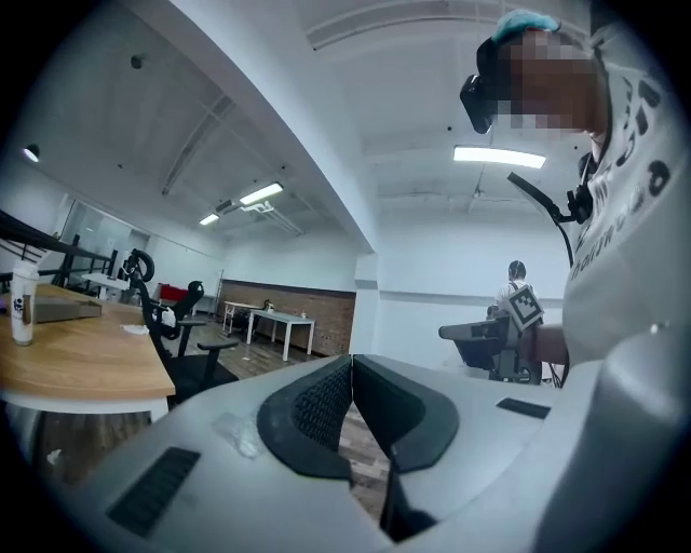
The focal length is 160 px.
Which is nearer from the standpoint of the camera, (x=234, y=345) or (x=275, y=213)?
(x=234, y=345)

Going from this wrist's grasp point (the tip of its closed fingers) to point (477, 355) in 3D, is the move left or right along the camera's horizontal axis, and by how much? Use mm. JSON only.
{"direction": "right", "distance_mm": 234}

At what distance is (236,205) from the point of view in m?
2.98

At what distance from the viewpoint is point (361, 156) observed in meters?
2.10

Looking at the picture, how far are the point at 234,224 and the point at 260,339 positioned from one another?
11.863 ft

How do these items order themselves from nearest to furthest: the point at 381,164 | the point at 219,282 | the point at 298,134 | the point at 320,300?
the point at 298,134, the point at 381,164, the point at 320,300, the point at 219,282

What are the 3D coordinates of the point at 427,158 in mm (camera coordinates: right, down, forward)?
(1203, -1778, 2076)

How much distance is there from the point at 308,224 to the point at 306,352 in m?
3.07

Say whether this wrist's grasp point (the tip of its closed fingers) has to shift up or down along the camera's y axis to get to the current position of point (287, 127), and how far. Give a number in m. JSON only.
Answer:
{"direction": "up", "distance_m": 1.064}

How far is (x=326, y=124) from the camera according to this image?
50.54 inches

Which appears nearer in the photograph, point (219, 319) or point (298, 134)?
point (298, 134)

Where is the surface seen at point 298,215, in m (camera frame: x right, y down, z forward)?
(-1.252, -1.458, 3.879)

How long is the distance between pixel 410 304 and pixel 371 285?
766 mm

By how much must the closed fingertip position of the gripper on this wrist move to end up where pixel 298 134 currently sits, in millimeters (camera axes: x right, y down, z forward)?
(-377, -1080, 856)

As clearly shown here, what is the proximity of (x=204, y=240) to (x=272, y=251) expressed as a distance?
288.4 centimetres

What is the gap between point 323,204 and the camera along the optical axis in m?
3.42

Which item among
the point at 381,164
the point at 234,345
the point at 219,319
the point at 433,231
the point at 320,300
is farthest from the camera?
the point at 219,319

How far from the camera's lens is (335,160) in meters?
1.49

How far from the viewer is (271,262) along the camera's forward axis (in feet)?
13.68

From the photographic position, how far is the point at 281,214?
3.28 meters

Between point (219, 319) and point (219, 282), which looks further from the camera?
point (219, 282)

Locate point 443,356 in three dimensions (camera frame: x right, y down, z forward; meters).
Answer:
(1.590, 1.405, 2.366)

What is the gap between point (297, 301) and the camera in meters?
3.64

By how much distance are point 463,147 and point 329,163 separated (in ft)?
4.97

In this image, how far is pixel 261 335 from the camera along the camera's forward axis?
382.9 cm

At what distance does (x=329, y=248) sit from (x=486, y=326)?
3.52 meters

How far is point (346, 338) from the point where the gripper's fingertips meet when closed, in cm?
314.8
